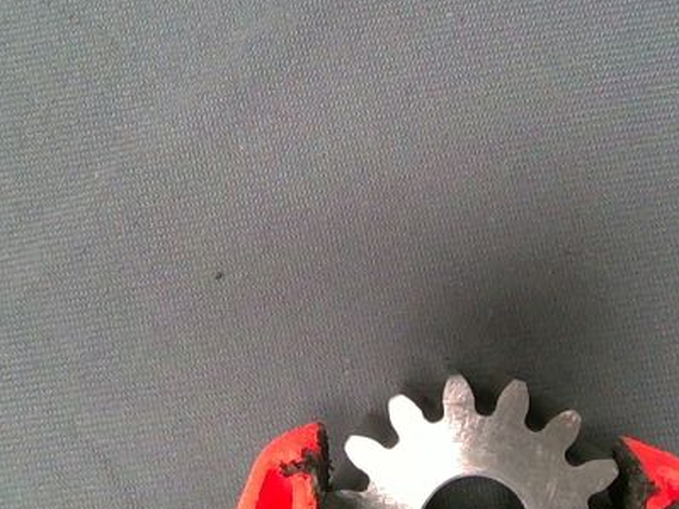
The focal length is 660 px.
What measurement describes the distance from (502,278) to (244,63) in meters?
0.06

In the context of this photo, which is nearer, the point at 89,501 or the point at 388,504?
the point at 388,504

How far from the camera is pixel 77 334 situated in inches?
4.83

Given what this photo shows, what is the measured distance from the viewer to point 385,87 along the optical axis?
120mm

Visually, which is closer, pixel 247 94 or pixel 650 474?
pixel 650 474

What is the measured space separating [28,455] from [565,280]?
10.0 cm

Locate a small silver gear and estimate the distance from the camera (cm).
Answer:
(552, 479), 7.9 cm

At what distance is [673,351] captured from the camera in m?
0.11

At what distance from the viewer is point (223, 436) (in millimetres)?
117

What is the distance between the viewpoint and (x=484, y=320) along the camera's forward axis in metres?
0.11

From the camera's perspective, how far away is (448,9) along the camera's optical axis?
0.12 metres

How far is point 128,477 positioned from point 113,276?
0.04m

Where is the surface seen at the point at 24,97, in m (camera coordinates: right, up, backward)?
(-0.058, 0.029, -0.129)

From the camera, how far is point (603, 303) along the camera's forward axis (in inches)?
4.34

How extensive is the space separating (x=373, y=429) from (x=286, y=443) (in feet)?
0.07

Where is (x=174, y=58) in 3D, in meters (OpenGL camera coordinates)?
(-0.030, 0.036, -0.126)

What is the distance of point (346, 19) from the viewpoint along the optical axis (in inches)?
4.83
